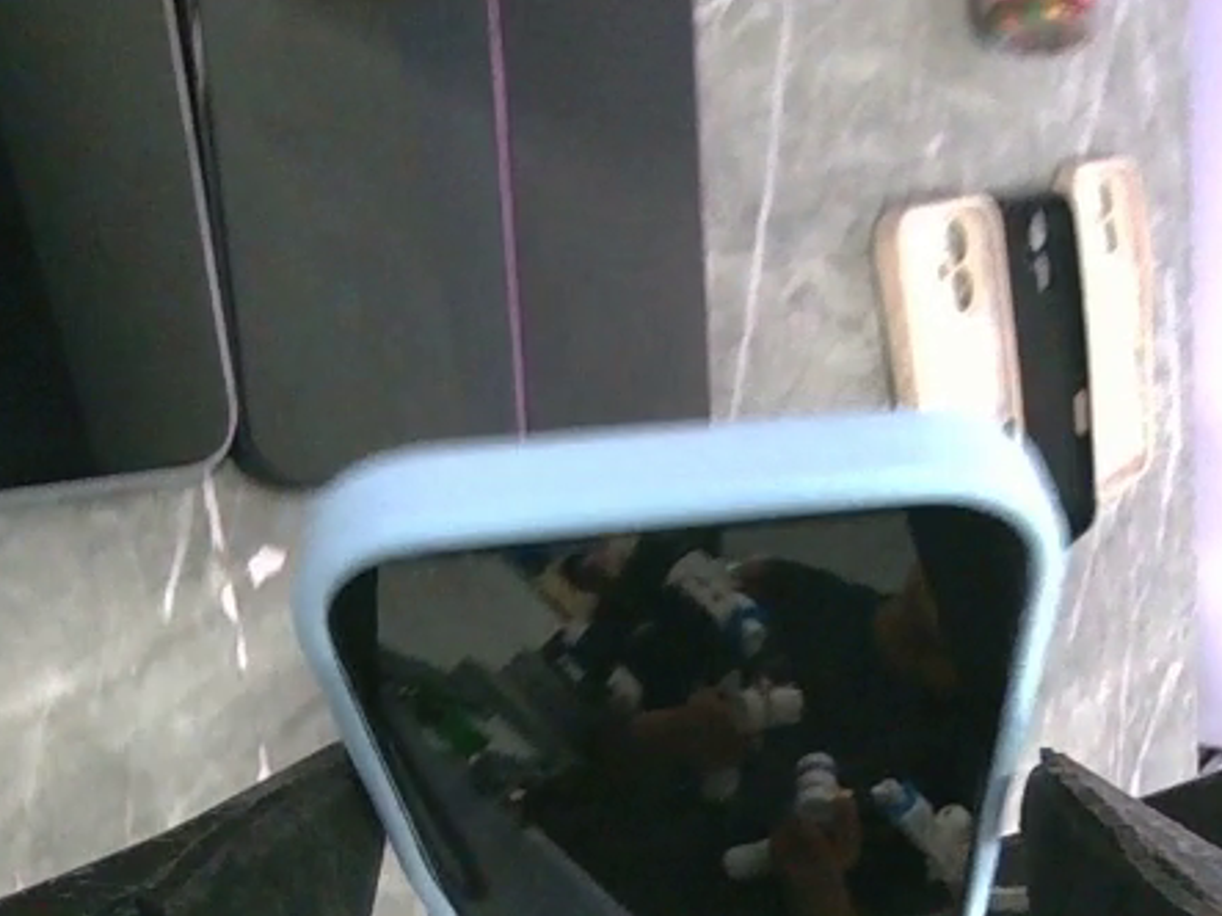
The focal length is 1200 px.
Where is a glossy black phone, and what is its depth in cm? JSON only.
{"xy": [1041, 222], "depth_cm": 50.8}
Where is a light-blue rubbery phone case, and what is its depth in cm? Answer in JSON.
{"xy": [439, 498], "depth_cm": 10.6}
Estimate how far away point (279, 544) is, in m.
0.244
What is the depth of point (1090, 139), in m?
0.553
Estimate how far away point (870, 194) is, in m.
0.409
